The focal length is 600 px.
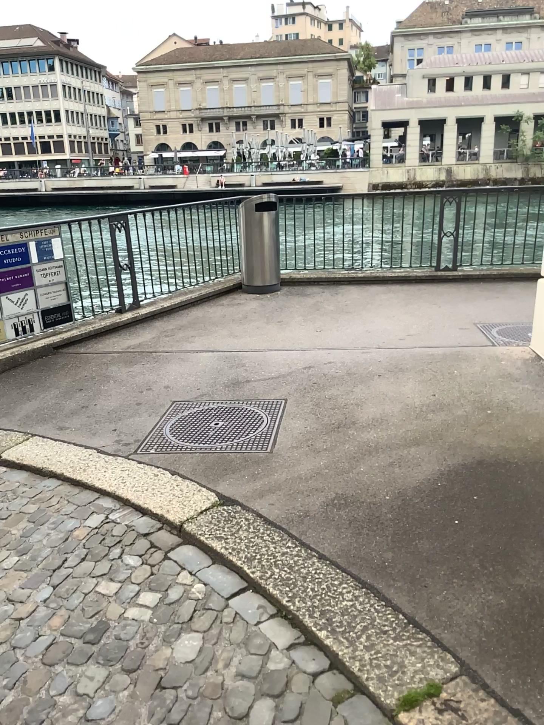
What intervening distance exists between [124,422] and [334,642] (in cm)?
225

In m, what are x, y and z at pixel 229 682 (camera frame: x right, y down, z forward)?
(-0.13, 1.04, 1.90)

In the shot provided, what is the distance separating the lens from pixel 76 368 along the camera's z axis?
491cm

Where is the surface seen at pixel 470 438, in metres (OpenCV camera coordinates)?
(1.10, 0.46, 3.30)

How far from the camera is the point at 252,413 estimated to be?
386 centimetres

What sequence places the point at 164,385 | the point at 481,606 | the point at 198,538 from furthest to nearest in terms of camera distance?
the point at 164,385, the point at 198,538, the point at 481,606

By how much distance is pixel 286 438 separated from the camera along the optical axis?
3.49 meters

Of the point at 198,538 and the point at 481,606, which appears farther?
the point at 198,538

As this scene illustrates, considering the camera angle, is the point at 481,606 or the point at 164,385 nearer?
the point at 481,606

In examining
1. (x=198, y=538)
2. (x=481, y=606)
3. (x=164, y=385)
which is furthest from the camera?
(x=164, y=385)

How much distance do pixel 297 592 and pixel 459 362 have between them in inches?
105

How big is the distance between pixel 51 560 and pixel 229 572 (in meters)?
0.78

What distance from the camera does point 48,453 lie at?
3.57m

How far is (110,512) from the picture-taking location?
292cm

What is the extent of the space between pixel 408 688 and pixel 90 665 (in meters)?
1.03

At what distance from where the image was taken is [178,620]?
2188 mm

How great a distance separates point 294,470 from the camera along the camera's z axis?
314 cm

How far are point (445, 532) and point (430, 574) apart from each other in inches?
11.1

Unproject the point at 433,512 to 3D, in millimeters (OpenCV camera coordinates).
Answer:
(720, 700, 2662)

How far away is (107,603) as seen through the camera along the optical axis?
7.50ft

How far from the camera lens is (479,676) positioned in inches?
71.9

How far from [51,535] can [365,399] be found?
209 cm
